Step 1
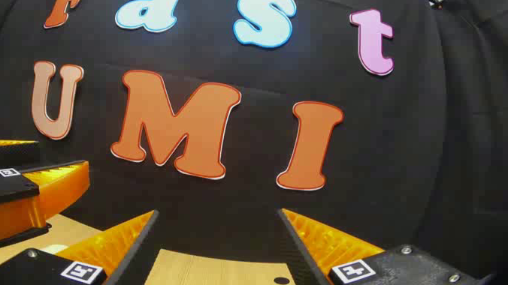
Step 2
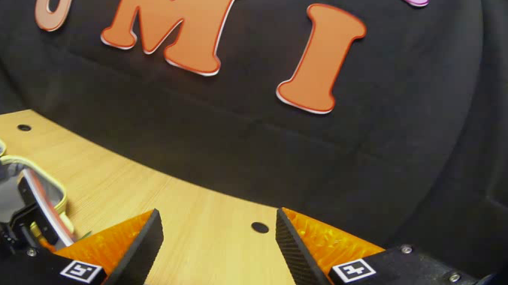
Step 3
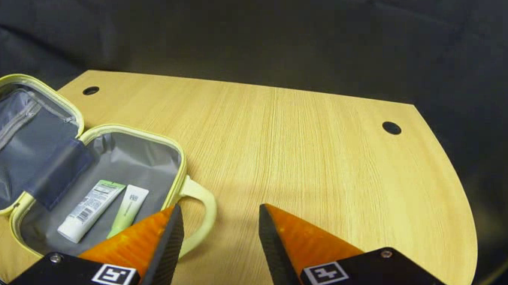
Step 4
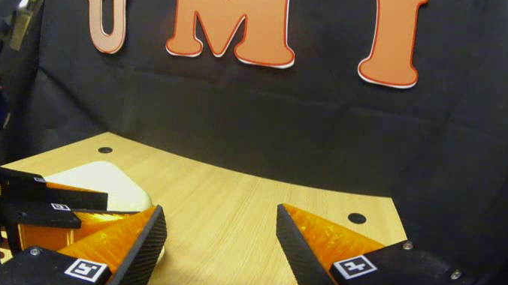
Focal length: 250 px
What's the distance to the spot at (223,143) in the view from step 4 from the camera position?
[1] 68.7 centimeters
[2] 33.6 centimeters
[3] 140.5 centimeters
1
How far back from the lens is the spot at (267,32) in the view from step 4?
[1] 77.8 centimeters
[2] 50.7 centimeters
2
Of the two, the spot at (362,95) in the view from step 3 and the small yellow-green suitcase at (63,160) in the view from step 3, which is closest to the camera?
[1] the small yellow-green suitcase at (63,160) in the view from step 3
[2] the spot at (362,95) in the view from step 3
1
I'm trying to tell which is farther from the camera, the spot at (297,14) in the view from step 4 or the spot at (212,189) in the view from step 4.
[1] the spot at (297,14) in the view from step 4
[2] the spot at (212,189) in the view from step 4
2
